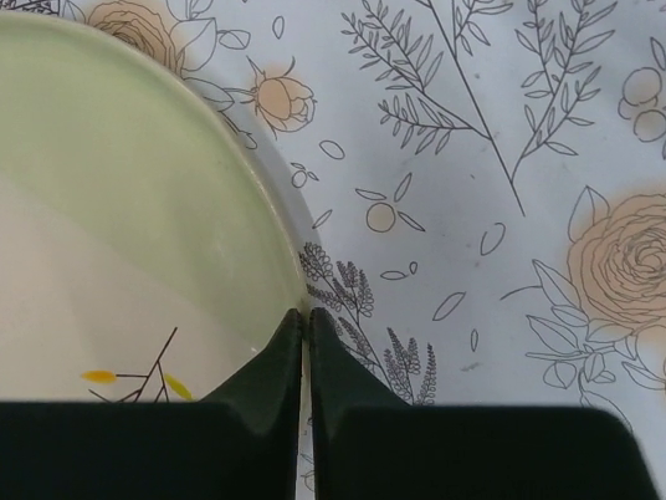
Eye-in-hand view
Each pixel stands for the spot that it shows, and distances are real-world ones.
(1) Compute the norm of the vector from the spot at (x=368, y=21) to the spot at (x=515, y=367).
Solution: ~113 millimetres
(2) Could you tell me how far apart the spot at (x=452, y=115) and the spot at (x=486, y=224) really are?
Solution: ~33 millimetres
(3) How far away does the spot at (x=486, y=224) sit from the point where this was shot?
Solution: ~146 millimetres
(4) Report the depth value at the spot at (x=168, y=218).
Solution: ~162 millimetres
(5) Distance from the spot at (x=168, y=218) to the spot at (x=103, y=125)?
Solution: ~38 millimetres
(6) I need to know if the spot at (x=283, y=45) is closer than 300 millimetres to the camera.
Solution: yes
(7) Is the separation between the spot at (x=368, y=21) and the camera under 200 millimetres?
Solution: yes
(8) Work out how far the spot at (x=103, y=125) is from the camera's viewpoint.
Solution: ~160 millimetres
